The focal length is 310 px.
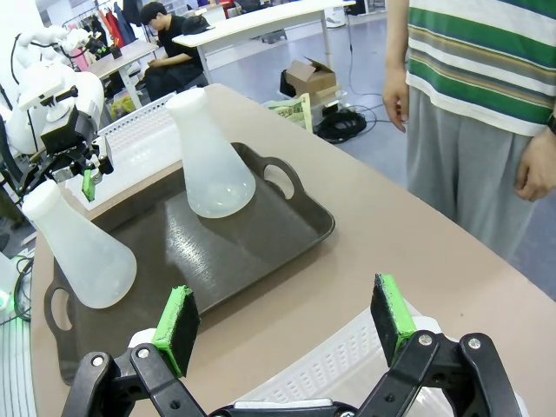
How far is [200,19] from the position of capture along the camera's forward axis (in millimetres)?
1719

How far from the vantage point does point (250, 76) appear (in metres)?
3.296

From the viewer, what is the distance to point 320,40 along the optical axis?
3967 mm

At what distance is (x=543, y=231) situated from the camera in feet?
3.925

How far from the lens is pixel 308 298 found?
1.094ft

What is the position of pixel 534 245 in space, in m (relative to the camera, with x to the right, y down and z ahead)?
(1.237, 0.139, 1.163)

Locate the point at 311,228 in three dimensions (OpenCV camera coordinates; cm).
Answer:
(4.1, 1.5, 39.8)

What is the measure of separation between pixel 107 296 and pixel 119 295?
1.8cm

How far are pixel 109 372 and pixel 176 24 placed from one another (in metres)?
2.463

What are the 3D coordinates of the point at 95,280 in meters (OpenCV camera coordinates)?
(-0.231, 0.080, 0.346)

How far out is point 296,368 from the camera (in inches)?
8.33

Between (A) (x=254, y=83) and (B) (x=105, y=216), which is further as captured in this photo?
(A) (x=254, y=83)

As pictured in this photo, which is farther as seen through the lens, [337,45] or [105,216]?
[337,45]

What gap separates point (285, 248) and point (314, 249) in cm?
3.5

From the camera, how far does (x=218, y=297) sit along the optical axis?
35.4 centimetres

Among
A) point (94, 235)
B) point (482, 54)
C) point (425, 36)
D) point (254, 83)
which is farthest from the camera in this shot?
point (254, 83)

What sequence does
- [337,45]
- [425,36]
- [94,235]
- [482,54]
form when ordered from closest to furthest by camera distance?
[94,235] < [482,54] < [425,36] < [337,45]

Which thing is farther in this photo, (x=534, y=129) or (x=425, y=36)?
(x=425, y=36)

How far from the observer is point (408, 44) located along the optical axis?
529mm

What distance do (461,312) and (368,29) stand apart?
500.4 centimetres

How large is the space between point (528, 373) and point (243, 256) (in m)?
0.354

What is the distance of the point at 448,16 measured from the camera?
391 mm

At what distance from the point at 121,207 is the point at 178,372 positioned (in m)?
0.455
